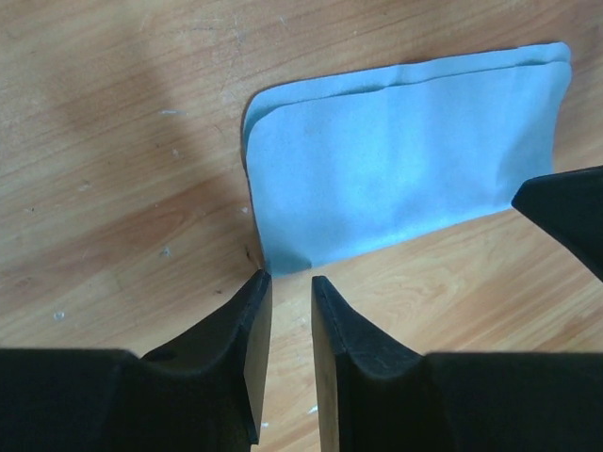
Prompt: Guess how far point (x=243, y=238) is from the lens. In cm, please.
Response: 14.4 cm

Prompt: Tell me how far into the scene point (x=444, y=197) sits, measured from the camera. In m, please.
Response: 0.172 m

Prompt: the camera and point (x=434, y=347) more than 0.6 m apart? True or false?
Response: false

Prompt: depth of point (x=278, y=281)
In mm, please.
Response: 158 mm

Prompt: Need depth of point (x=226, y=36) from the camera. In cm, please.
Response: 11.3 cm

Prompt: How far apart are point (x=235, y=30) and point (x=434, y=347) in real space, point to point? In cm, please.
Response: 18.7 cm

